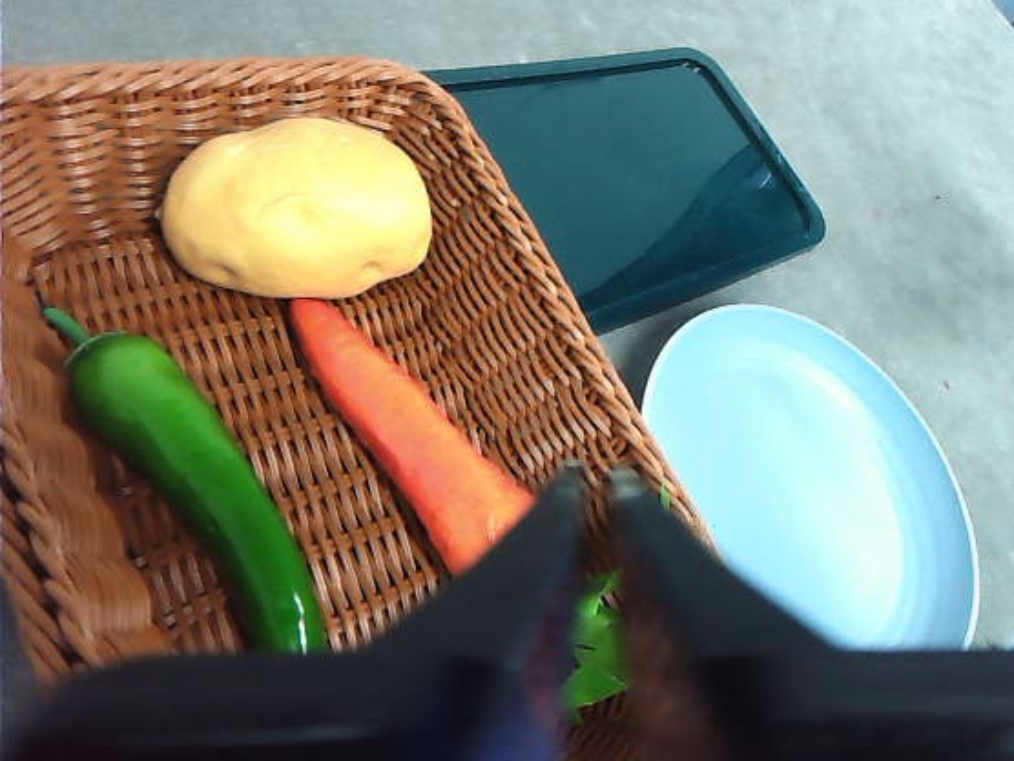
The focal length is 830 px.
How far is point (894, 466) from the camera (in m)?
0.457
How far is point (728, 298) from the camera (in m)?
0.470
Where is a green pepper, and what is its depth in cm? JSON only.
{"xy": [185, 449], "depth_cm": 25.0}
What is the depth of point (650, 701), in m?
0.091
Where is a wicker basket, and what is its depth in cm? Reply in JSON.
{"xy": [496, 298], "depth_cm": 33.7}
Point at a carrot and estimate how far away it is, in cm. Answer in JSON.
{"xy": [413, 424], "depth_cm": 29.0}
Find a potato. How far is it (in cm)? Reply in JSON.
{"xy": [294, 207], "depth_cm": 27.9}
